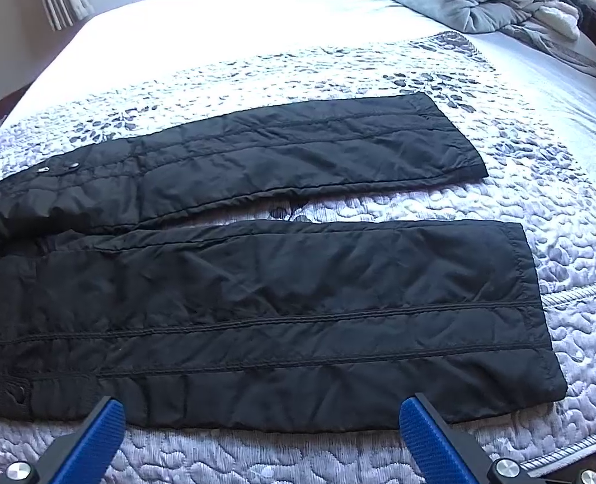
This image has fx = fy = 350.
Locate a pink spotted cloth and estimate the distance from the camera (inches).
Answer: I can't see the pink spotted cloth here.
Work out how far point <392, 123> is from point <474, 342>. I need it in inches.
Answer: 12.8 inches
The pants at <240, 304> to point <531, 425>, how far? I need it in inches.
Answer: 12.6 inches
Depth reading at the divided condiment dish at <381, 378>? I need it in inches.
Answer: There isn't a divided condiment dish in this view.
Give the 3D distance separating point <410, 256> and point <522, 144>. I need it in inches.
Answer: 13.3 inches
